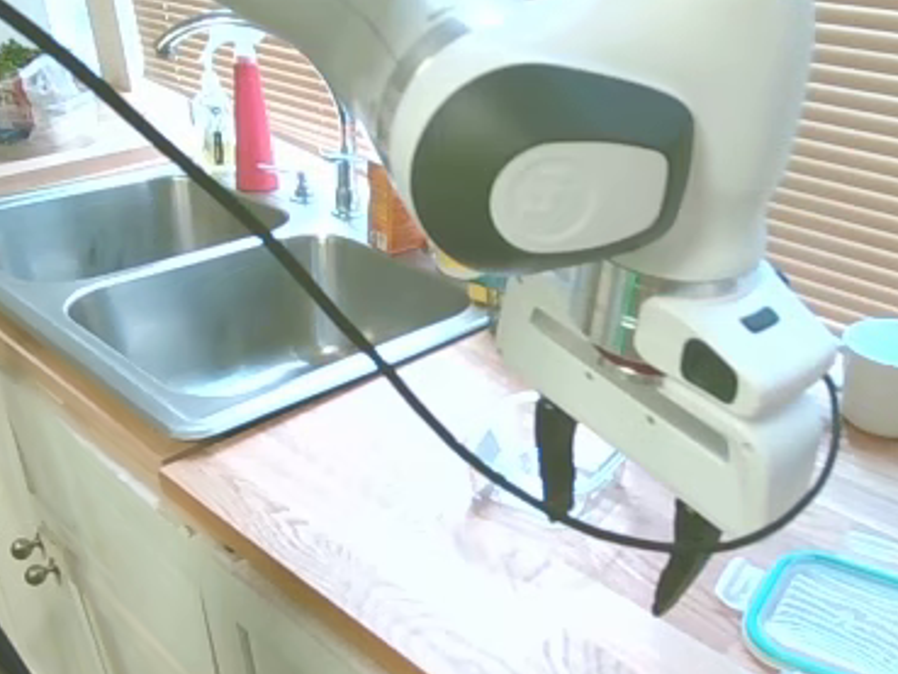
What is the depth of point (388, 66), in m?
0.375
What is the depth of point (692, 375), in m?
0.423
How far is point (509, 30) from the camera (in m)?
0.344
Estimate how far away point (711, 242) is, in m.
0.407
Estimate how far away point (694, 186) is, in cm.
38.5
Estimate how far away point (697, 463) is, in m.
0.462
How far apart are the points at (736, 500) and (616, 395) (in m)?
0.084
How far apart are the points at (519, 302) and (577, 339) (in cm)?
4.5
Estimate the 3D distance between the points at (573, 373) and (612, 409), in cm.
3.2
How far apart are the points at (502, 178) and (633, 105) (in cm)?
5.5
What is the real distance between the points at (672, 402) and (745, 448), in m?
0.053
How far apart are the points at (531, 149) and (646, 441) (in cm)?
19.5
